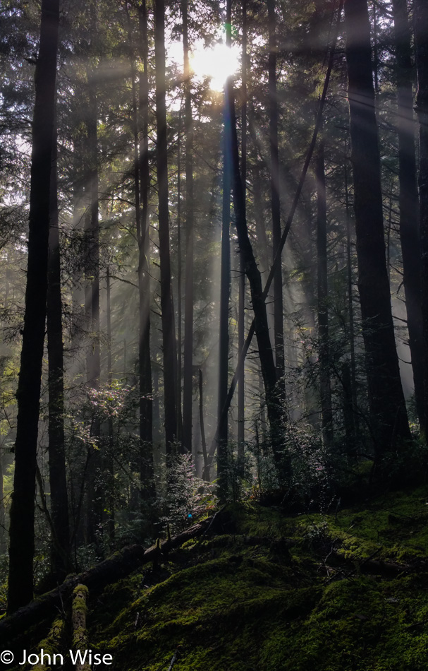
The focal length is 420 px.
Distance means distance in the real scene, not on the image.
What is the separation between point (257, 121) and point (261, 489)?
14.4m

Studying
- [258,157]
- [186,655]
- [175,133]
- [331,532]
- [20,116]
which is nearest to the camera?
[186,655]

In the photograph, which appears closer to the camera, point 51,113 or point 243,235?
point 51,113

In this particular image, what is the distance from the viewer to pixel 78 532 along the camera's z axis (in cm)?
1441

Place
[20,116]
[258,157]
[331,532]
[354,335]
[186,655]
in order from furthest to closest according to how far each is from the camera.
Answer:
1. [258,157]
2. [20,116]
3. [354,335]
4. [331,532]
5. [186,655]

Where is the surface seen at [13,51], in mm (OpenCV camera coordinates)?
(-4812, -6803, 10078)

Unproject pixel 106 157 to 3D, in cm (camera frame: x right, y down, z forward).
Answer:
(-366, -605, 1430)

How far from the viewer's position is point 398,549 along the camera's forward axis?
11.4 ft

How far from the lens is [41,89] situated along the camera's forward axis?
23.1 ft

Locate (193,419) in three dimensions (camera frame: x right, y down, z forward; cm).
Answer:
(-189, 771, 3869)

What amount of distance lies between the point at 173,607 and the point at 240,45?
1504 centimetres

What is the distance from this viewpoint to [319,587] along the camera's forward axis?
2.94m

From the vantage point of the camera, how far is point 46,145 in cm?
693

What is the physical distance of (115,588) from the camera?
4.57 metres

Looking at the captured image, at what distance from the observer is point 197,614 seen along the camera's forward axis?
128 inches

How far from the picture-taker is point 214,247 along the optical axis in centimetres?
2230

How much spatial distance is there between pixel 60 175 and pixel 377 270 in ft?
40.8

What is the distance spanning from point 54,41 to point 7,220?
3.33 m

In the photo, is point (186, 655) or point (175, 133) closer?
point (186, 655)

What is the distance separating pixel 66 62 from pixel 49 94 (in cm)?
676

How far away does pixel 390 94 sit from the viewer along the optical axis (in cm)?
1497

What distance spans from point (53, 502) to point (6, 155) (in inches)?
312

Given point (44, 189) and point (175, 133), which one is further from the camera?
point (175, 133)
